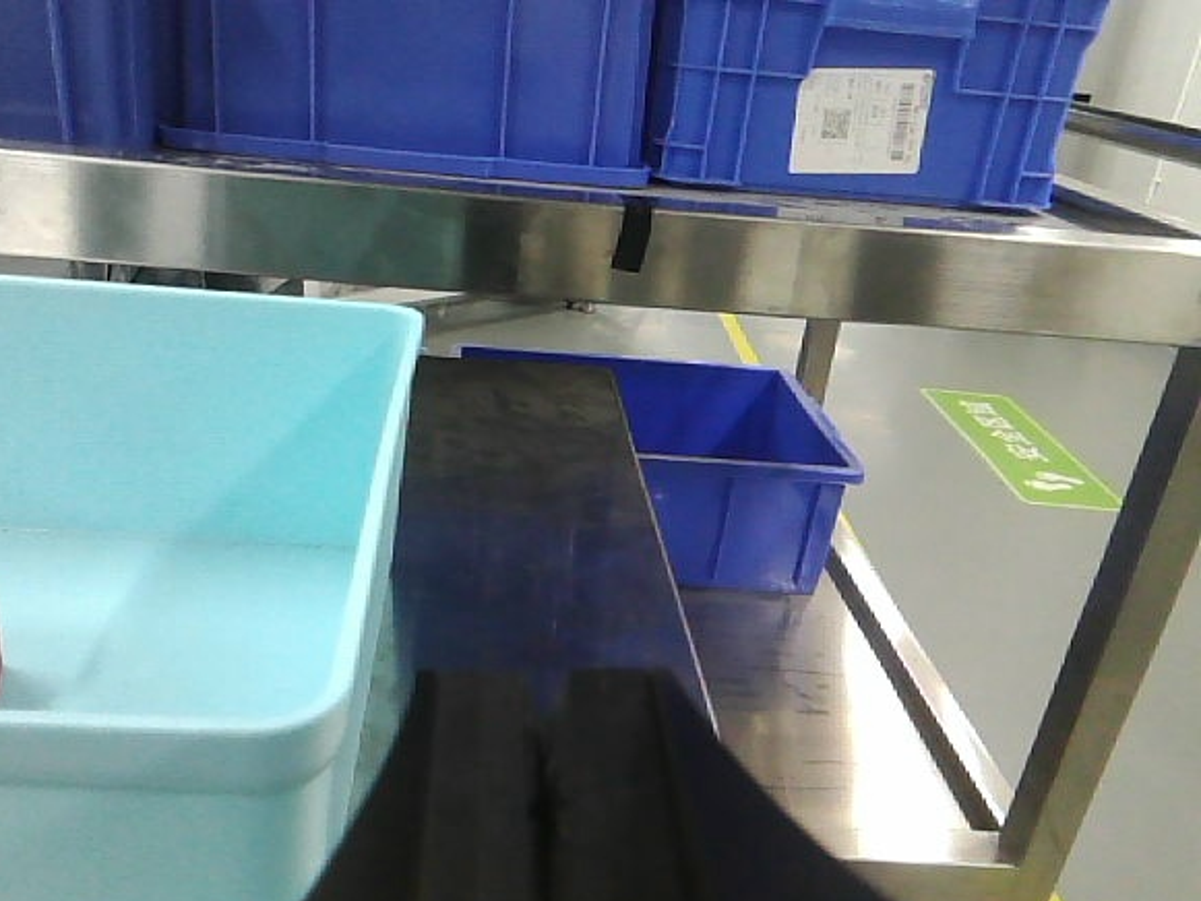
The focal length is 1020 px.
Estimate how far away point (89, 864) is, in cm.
18.2
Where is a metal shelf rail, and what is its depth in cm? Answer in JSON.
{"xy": [1102, 269], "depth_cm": 60.9}
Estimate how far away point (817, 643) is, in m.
1.130
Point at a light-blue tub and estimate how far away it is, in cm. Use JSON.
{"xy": [164, 465], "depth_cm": 39.0}
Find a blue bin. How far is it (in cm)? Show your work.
Location: (922, 102)
Edge pixels: (652, 104), (1067, 104)
Apparent span = 1067 − 652 = 415 px
Real span ≈ 30.6 cm
Distance = focal length × real span / apparent span = 1020 × 30.6 / 415 = 75.2 cm
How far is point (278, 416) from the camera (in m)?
0.385
